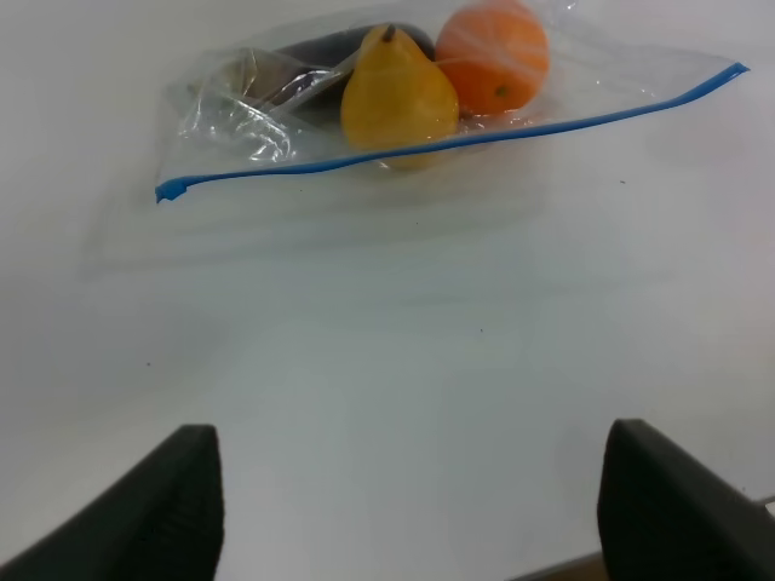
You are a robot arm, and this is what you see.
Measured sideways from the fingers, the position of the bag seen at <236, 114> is 10.8 cm to the left.
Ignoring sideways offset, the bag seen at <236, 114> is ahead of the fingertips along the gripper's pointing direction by 40.5 cm.
